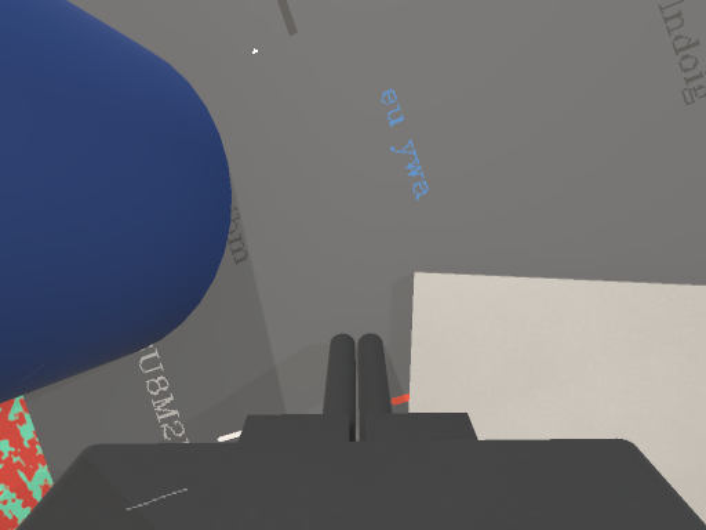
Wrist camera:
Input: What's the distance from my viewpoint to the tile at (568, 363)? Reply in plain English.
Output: Measured from the camera, the tile at (568, 363) is 4in away.
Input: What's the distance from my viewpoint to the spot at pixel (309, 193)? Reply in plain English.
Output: Measured from the camera, the spot at pixel (309, 193) is 5in away.
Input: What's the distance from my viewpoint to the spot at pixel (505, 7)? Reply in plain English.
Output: Measured from the camera, the spot at pixel (505, 7) is 4in away.
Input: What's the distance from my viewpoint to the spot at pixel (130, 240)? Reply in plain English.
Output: Measured from the camera, the spot at pixel (130, 240) is 3in away.
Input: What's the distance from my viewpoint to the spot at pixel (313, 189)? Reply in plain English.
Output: Measured from the camera, the spot at pixel (313, 189) is 5in away.
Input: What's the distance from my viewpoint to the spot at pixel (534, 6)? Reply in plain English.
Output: Measured from the camera, the spot at pixel (534, 6) is 4in away.
